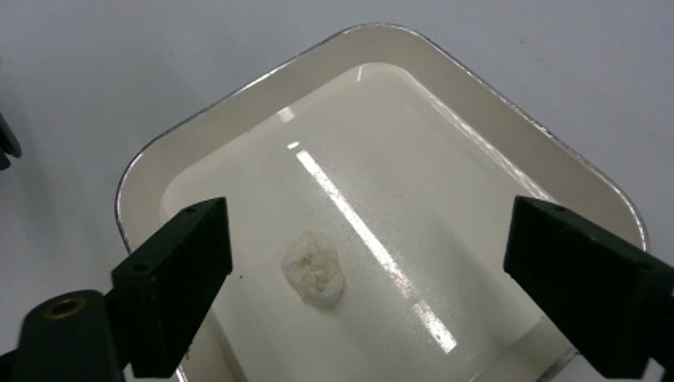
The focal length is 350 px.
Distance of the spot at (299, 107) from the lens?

Approx. 6.6 in

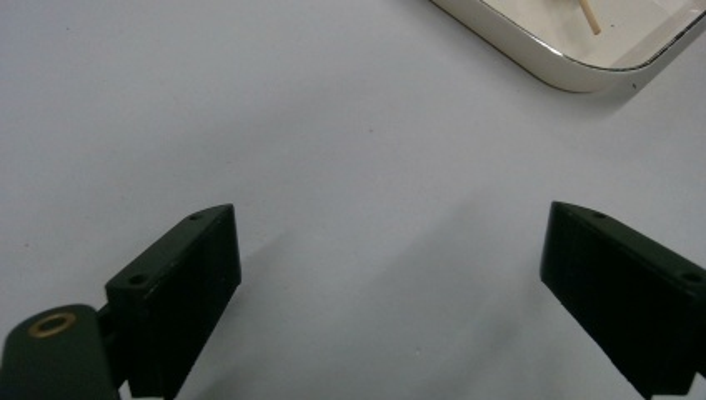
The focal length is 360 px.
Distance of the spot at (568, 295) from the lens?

Approx. 3.3 in

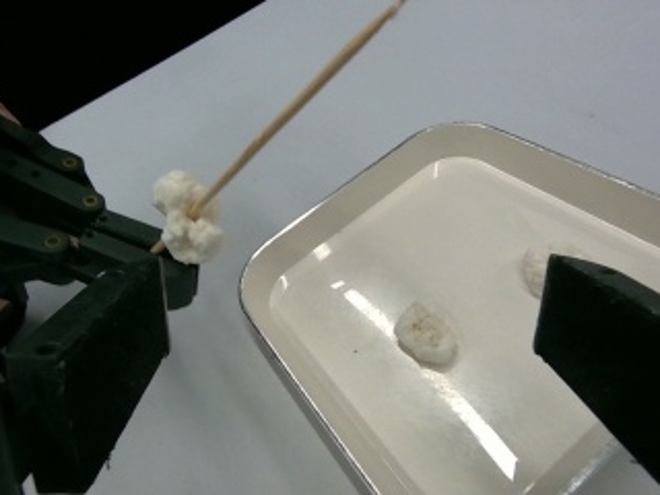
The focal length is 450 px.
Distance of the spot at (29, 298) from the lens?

Approx. 10.8 in

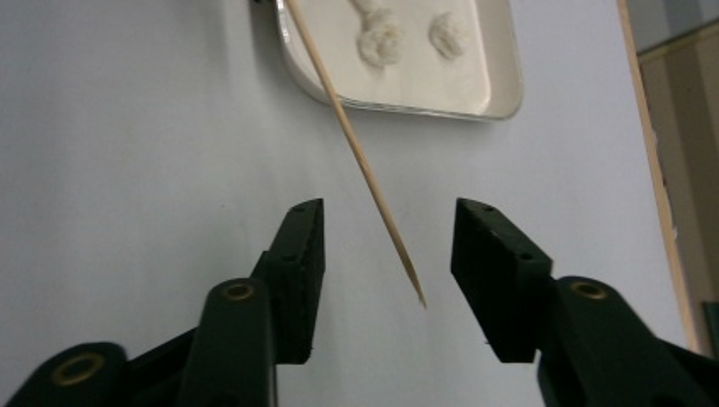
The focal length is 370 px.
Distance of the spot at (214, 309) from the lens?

Approx. 2.4 in

